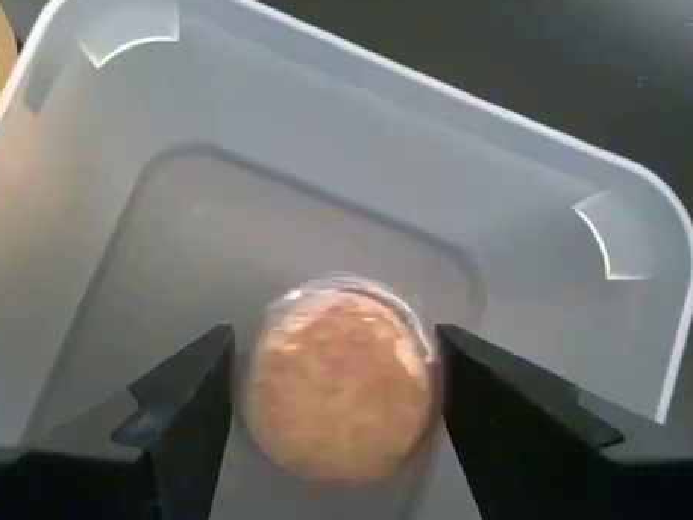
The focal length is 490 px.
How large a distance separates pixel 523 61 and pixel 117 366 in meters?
0.167

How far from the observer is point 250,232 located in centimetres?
15.0

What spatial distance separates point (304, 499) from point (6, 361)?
0.093 meters

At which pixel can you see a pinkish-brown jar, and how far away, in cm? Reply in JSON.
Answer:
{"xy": [340, 381], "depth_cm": 8.3}

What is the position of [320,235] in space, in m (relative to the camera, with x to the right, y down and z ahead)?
(-0.008, -0.008, 0.154)

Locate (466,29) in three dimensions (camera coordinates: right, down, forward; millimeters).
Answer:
(41, -80, 175)

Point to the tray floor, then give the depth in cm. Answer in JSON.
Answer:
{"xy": [190, 250], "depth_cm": 14.6}

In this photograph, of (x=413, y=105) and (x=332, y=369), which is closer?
(x=332, y=369)

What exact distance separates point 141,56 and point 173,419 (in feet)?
0.429

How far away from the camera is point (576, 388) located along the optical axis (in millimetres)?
75

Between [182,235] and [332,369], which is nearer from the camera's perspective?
[332,369]

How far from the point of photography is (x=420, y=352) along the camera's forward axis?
0.285 ft

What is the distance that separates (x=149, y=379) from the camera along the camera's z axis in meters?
0.072

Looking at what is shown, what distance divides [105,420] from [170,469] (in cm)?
1.6

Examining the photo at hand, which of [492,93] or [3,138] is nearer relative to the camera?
[3,138]

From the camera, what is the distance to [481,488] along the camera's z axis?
0.281ft

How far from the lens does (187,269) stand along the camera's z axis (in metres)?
0.145

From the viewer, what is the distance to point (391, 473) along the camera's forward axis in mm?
83

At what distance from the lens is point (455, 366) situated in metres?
0.093
